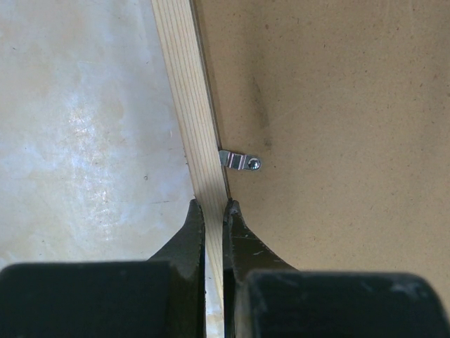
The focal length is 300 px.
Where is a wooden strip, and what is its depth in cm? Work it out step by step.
Position in the image: (174, 20)
Opposite edges: (185, 153), (216, 146)
Size in the image = sqrt((216 - 185)**2 + (153 - 146)**2) = 32 px
Actual size ~ 1.4 cm
Distance = focal length * actual size / size in the image = 300 * 1.4 / 32 = 13.1 cm
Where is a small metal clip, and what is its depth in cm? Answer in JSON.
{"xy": [236, 161], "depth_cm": 15.2}
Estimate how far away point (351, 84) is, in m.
0.140
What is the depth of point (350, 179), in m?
0.156
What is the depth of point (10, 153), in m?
0.156
